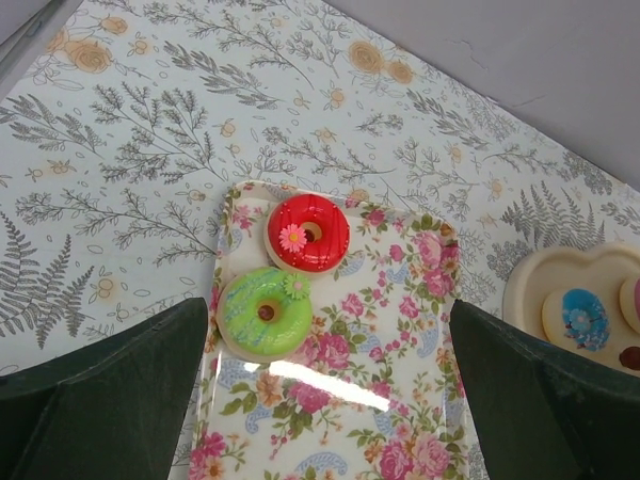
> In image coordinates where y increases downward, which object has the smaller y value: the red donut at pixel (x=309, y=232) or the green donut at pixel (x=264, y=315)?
The red donut
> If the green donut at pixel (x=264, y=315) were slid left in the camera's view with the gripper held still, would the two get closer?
No
